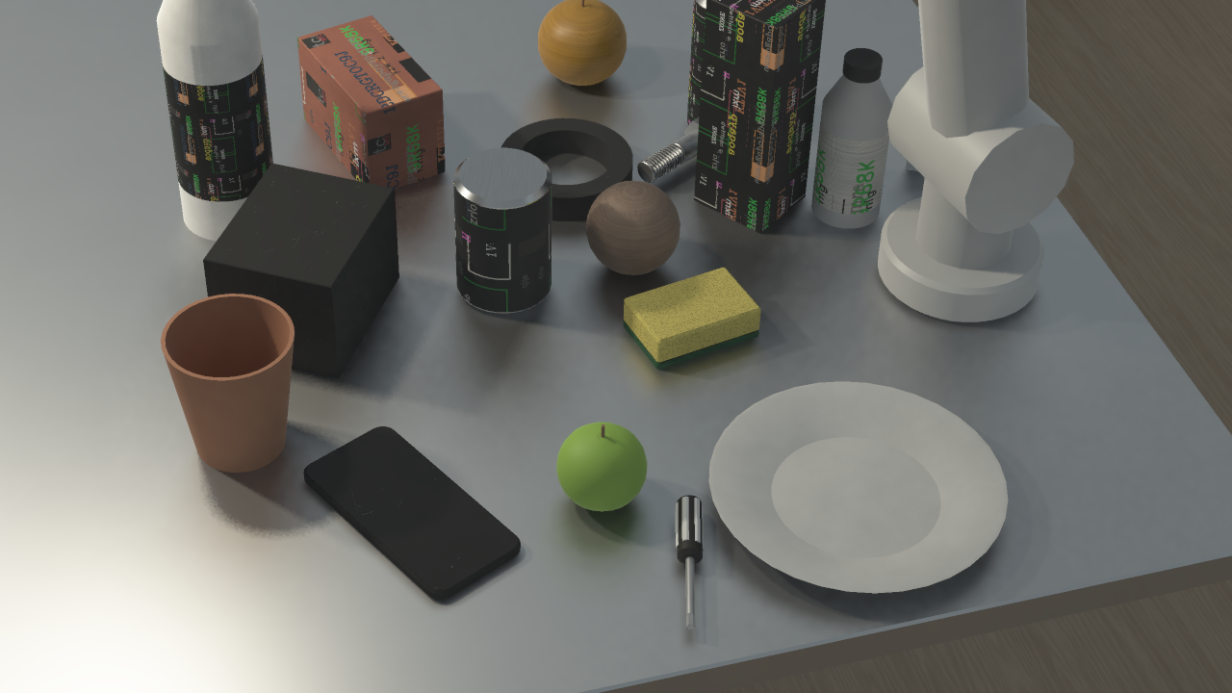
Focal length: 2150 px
**Question:** From this vantage point, how far off is the surface at [320, 205]?
**Answer:** 1.61m

**Question:** How far does the cup at [240, 405] sit from the box at [312, 259]?
**Answer:** 0.15m

**Question:** What's the z-distance of the cup at [240, 405] from the camera?
**Answer:** 1.47m

